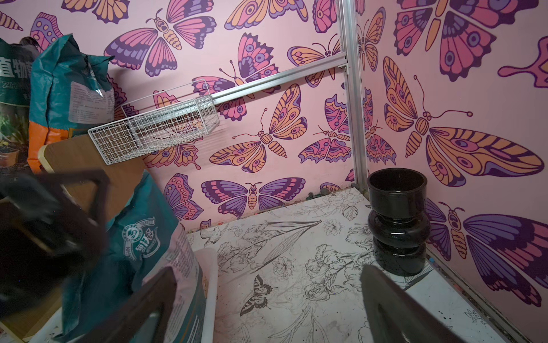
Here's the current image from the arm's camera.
<question>The black pot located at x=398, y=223 closer than 9 inches to the fingertips? Write 1 for yes and 0 for no.</question>
<answer>0</answer>
